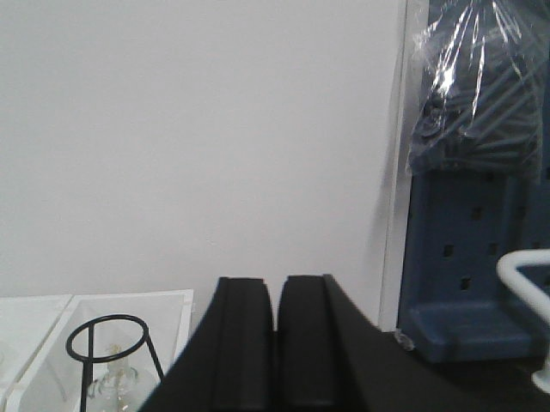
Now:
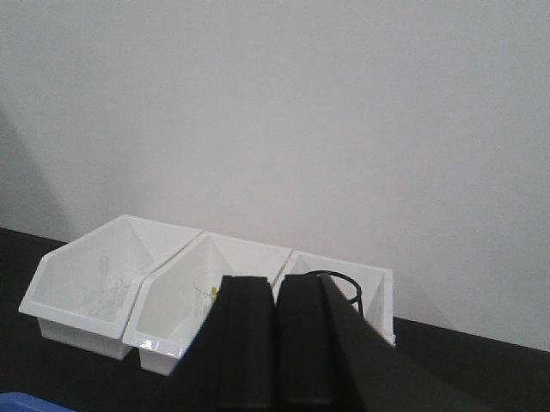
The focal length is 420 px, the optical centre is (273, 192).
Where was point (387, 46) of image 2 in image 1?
[135, 46]
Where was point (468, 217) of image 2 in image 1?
[260, 216]
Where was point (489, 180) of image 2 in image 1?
[271, 175]
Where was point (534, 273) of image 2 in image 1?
[330, 257]
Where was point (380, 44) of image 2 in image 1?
[126, 43]
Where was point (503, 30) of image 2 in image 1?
[249, 21]
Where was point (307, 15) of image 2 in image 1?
[30, 14]
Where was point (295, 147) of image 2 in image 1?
[54, 173]
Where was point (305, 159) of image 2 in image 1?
[71, 185]
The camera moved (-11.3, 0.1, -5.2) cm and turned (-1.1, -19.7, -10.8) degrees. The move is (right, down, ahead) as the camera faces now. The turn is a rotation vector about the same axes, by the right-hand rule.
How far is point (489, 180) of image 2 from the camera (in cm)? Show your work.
Same point in image 1: (271, 175)
Lens distortion: small
Without the rotation = (271, 175) rotated by (1.1, 19.7, 10.8) degrees = (425, 180)
Parallax in x = 425 - 489 = -64 px
Pixels from centre = 425 - 273 = 152 px
Depth = (focal length * move right - pixels from centre * move ahead) / parallax = (420 * (-11.3) - 152 * (-5.2)) / (-64) = (-4746 - (-790.4)) / (-64) = -3955.6 / (-64) = 61.8 cm
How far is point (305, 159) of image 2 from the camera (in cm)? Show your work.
Same point in image 1: (71, 185)
Lens distortion: small
Without the rotation = (71, 185) rotated by (1.1, 19.7, 10.8) degrees = (233, 157)
Parallax in x = 233 - 305 = -72 px
Pixels from centre = 233 - 273 = -40 px
Depth = (focal length * move right - pixels from centre * move ahead) / parallax = (420 * (-11.3) - (-40) * (-5.2)) / (-72) = (-4746 - 208) / (-72) = -4954 / (-72) = 68.8 cm
